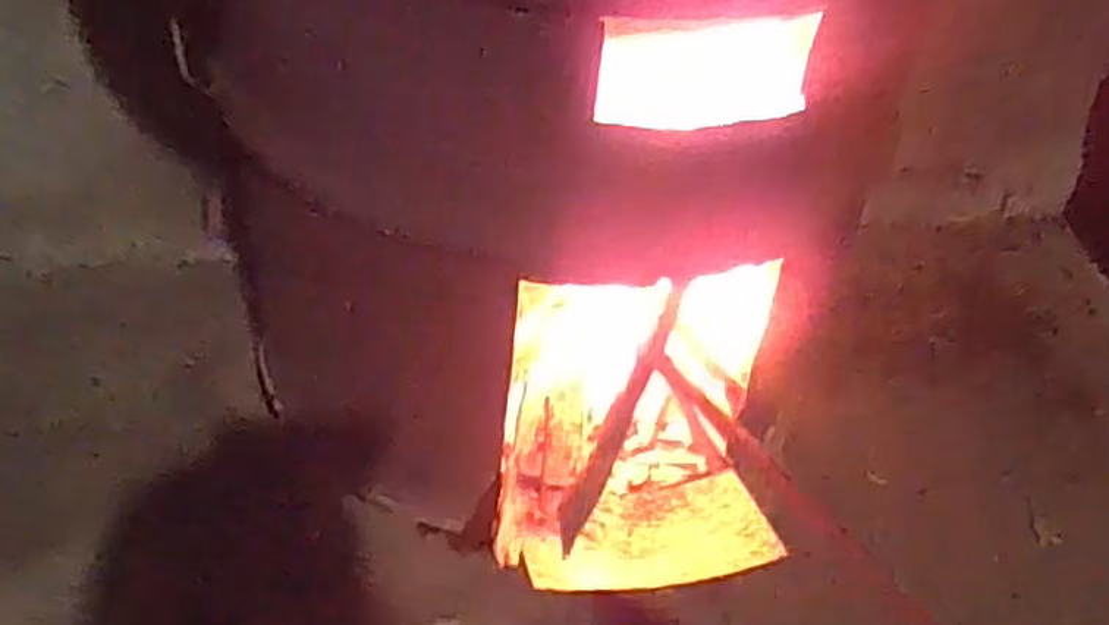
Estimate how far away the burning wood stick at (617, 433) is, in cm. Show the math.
Endpoints: (680, 303), (560, 541)
True span: about 18.4 cm
Span in pixels = sqrt((680 - 560)^2 + (541 - 303)^2) = 267 px
Focal length: about 940 px
Depth = focal length * true span / span in pixels = 940 * 18.4 / 267 = 64.8 cm
